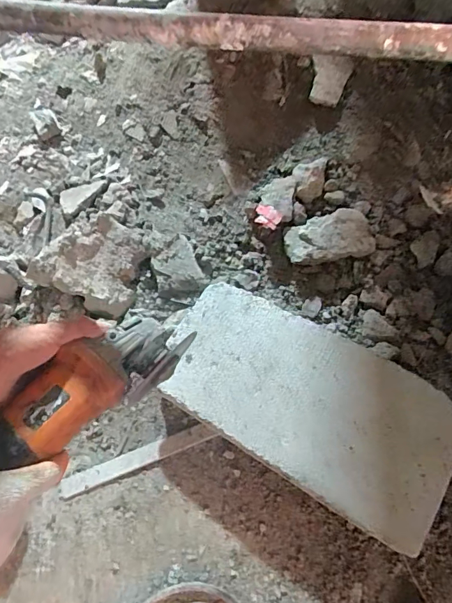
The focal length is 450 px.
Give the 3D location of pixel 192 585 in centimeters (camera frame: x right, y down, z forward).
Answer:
(-4.3, 36.5, 57.7)

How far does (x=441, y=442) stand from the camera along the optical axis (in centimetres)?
53.6

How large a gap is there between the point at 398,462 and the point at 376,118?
2.002ft

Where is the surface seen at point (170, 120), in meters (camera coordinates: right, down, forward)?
(-0.111, -0.365, 0.905)

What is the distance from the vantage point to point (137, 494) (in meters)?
0.640

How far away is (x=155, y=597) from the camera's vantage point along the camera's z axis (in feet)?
1.878

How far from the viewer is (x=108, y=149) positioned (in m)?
0.936

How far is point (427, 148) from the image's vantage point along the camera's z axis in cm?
82.0

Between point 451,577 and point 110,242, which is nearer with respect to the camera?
point 451,577

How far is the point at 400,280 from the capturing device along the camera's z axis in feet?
2.495

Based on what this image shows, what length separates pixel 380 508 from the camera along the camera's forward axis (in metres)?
0.522

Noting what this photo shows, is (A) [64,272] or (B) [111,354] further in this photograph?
(A) [64,272]

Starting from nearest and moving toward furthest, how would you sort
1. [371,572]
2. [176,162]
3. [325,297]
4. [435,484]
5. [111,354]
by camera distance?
[111,354], [435,484], [371,572], [325,297], [176,162]

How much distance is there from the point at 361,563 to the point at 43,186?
2.779 feet

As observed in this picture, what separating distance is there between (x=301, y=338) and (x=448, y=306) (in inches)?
10.81

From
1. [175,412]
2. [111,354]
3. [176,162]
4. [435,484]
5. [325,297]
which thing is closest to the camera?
[111,354]

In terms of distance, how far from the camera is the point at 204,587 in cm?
57.6

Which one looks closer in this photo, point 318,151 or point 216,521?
point 216,521

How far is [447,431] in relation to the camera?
1.765 ft

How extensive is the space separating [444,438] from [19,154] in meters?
0.944

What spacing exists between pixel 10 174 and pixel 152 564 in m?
0.783

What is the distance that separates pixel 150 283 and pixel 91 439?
280 millimetres

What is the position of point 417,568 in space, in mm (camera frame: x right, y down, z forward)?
(245, 341, 574)
